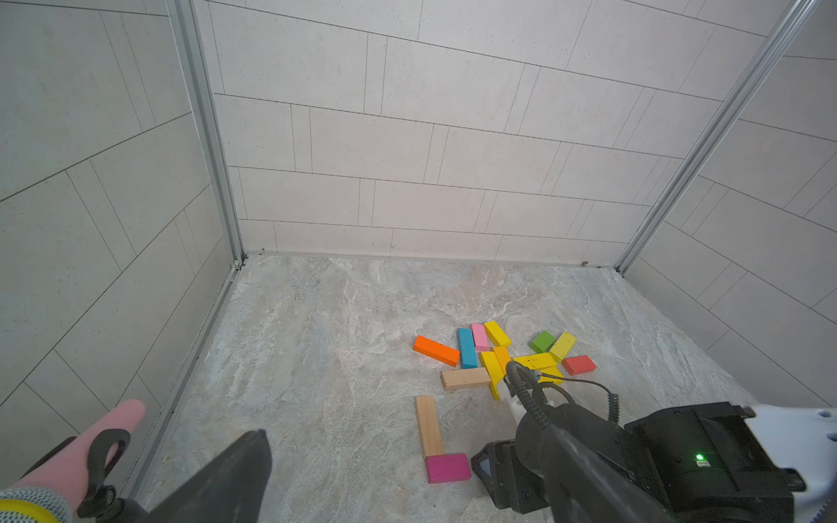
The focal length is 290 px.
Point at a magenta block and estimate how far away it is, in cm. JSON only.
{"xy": [449, 467], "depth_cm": 40.4}
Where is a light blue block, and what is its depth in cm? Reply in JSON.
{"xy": [466, 336], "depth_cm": 59.3}
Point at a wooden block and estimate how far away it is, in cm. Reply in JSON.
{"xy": [425, 405], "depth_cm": 46.4}
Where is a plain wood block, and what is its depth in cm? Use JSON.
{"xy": [463, 378], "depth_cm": 51.3}
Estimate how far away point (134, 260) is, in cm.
39.4
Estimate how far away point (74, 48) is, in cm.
31.0
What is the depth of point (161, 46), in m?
0.45
